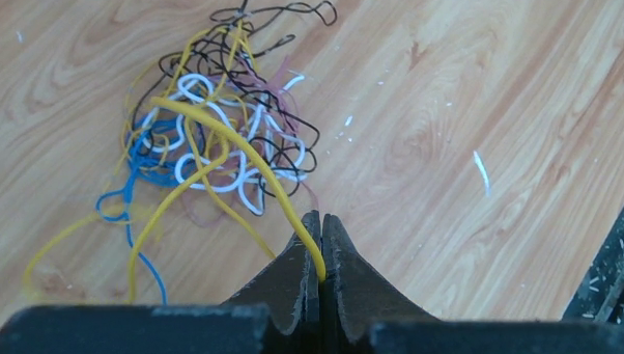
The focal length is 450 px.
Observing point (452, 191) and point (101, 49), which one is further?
point (452, 191)

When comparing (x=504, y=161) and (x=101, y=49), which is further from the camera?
(x=504, y=161)

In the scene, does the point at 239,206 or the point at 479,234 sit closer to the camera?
the point at 239,206

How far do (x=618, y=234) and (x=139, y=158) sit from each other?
35.6cm

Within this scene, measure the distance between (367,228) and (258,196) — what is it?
77 millimetres

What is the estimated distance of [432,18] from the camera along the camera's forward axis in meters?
0.339

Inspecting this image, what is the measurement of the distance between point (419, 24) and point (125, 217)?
249 millimetres

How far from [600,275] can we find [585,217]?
4.6 centimetres

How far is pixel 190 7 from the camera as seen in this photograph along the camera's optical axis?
0.308 m

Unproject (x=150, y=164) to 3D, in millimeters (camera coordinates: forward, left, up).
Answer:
(279, 99, 8)

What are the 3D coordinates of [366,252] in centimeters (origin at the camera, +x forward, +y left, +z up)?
(30.5, -3.7, -5.2)

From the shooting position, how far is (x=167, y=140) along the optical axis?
0.908ft

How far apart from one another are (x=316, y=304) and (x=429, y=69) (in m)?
0.284

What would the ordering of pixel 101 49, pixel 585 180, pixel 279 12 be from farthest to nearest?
pixel 585 180
pixel 279 12
pixel 101 49

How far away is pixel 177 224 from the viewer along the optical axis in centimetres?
28.8

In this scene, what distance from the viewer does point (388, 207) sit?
312 millimetres

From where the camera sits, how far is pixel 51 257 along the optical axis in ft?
0.896

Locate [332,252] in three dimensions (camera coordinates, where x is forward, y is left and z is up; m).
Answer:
(0.105, -0.005, -0.018)

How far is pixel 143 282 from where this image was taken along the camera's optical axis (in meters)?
0.280

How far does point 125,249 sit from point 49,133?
0.286 ft

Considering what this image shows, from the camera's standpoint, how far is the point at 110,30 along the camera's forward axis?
297mm

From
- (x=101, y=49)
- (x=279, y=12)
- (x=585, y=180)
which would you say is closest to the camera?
(x=101, y=49)

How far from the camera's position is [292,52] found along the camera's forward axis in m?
0.316
